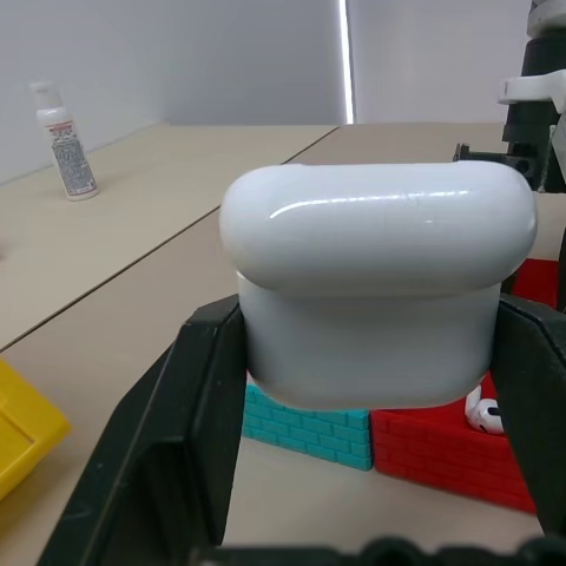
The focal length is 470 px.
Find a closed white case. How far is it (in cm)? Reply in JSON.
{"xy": [379, 284], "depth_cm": 7.6}
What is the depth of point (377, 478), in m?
0.19
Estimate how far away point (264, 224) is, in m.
0.07
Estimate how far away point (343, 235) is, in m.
0.07
